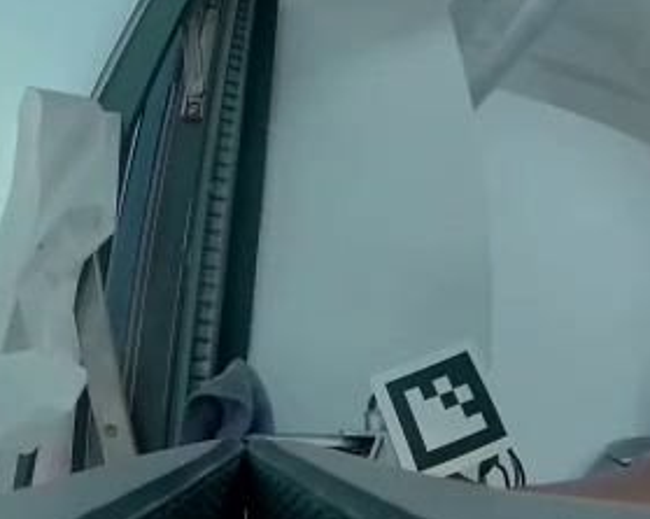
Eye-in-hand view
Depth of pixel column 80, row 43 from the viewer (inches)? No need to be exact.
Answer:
9 in
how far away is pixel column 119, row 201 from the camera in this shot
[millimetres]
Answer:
291 mm
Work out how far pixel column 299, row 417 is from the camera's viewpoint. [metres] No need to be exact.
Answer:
0.31 m
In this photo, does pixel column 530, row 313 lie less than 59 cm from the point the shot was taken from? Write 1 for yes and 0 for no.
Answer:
0
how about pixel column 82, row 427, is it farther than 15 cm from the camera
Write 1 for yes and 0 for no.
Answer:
1
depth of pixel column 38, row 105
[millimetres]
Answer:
188 mm
